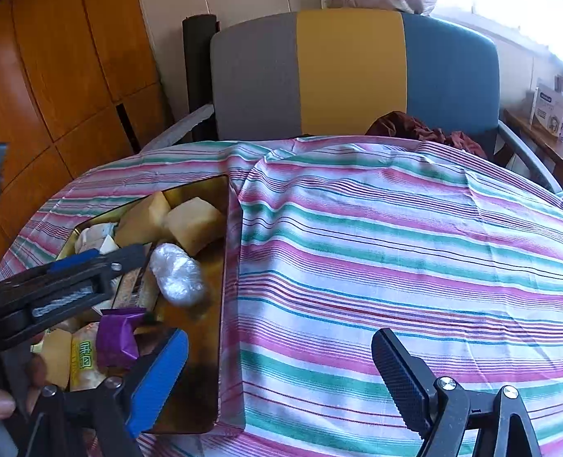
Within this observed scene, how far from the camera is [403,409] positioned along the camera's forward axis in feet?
0.22

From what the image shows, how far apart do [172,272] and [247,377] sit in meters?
0.11

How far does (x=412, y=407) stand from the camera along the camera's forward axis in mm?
61

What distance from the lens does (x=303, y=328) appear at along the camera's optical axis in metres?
0.20

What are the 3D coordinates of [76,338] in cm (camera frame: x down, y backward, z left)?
(10.6, -17.7, 21.3)

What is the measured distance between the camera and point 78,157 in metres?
0.81

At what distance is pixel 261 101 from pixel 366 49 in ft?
1.46

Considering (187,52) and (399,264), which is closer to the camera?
(399,264)

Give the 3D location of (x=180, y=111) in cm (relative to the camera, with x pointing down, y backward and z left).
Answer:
(-71.5, -131.1, 59.0)

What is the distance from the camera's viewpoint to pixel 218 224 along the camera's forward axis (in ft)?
0.85

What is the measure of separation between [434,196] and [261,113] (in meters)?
0.79

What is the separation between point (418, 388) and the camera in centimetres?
6.3

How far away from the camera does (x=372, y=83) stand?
0.72 m

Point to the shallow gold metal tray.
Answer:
(215,382)

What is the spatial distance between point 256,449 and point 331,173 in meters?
0.35

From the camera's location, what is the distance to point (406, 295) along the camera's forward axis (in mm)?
212

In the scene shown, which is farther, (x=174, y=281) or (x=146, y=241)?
(x=146, y=241)

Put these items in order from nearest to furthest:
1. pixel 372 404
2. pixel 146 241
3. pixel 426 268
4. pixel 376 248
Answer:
pixel 372 404 → pixel 426 268 → pixel 376 248 → pixel 146 241
